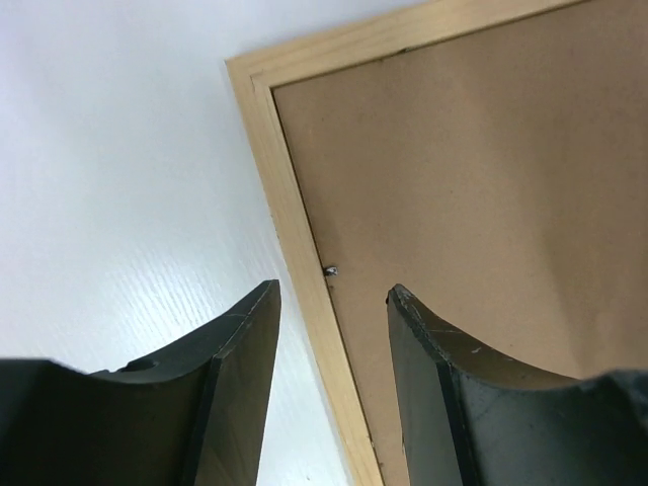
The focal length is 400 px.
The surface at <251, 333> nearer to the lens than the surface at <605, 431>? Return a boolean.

false

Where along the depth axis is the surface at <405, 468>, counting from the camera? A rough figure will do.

~22 cm

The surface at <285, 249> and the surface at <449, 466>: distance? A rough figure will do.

~14 cm

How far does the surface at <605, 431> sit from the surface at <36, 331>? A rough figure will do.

~25 cm

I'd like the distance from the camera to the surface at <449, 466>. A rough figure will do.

~7 cm

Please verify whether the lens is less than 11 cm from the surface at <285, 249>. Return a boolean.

false

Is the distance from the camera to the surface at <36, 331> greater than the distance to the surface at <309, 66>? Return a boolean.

true

